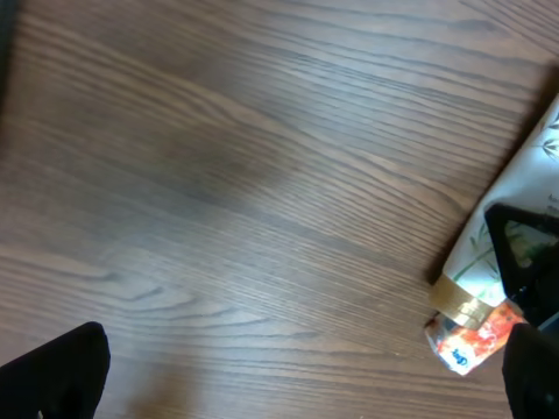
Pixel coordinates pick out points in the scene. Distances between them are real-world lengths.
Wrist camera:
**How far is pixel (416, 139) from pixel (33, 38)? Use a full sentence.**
Pixel (33, 38) lies at a distance from pixel (416, 139) of about 27.3 cm.

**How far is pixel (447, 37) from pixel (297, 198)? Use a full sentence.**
Pixel (297, 198) lies at a distance from pixel (447, 37) of about 16.0 cm.

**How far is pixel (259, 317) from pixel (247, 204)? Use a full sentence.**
Pixel (247, 204) lies at a distance from pixel (259, 317) of about 10.5 cm.

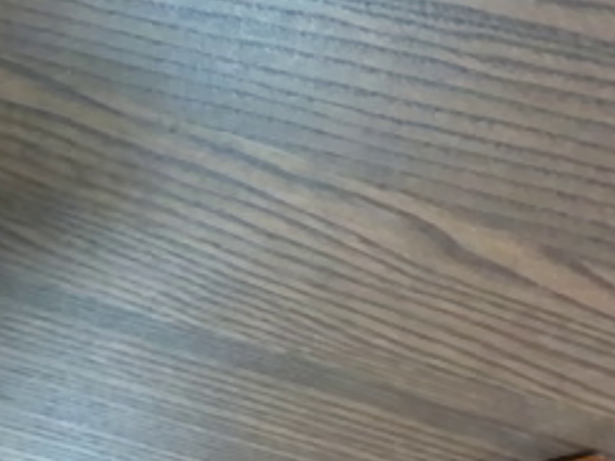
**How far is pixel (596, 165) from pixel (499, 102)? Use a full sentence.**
Pixel (499, 102) lies at a distance from pixel (596, 165) of about 4.8 cm.

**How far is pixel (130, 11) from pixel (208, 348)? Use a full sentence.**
Pixel (208, 348) lies at a distance from pixel (130, 11) of about 12.6 cm.

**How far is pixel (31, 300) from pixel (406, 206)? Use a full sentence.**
Pixel (406, 206) lies at a distance from pixel (31, 300) of about 14.2 cm.

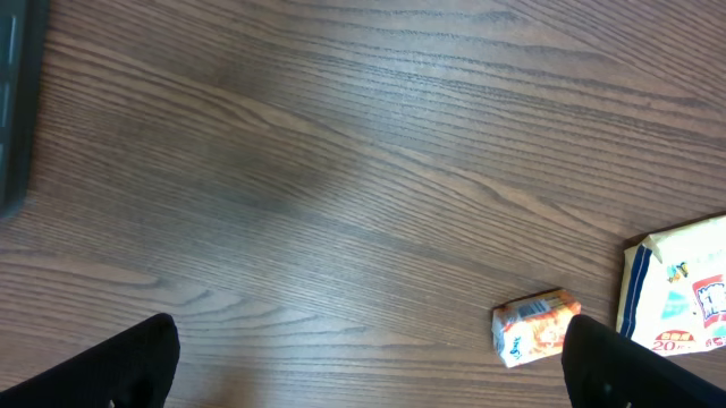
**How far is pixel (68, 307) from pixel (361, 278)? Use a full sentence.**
Pixel (361, 278) lies at a distance from pixel (68, 307) of about 24.3 cm.

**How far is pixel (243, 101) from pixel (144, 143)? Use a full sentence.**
Pixel (144, 143) lies at a distance from pixel (243, 101) of about 7.9 cm.

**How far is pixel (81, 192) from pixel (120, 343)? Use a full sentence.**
Pixel (120, 343) lies at a distance from pixel (81, 192) of about 25.7 cm.

